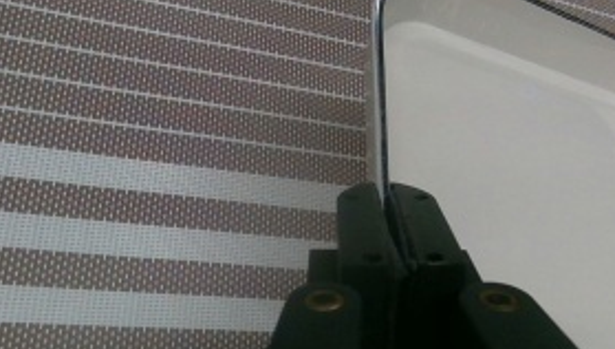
farther of the spot at [424, 204] and the spot at [596, 241]:
spot at [596, 241]
the spot at [146, 67] depth from viewpoint (cm):
18.1
lens-to-spot at [16, 40] distance (cm):
17.2
depth to the spot at [177, 334] (cm):
16.0
